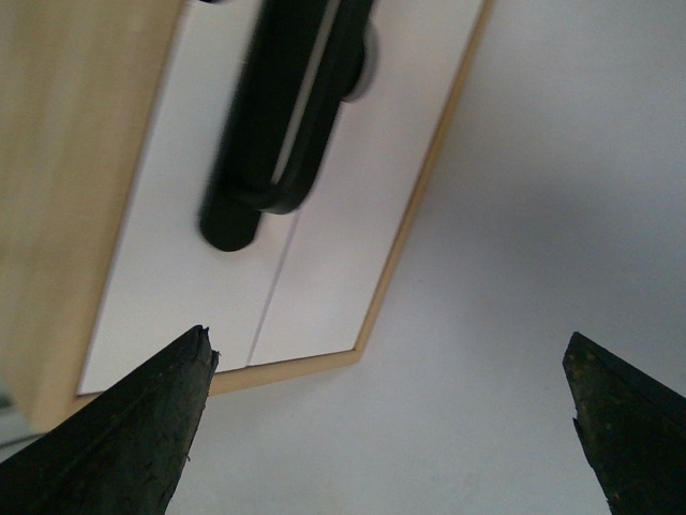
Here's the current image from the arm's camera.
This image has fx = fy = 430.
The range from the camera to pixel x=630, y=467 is 3.1 inches.
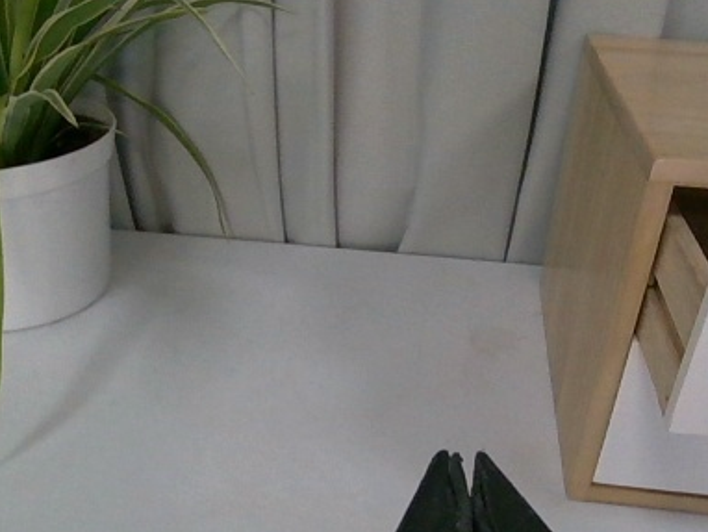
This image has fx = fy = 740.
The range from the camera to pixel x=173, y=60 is 24.4 inches.
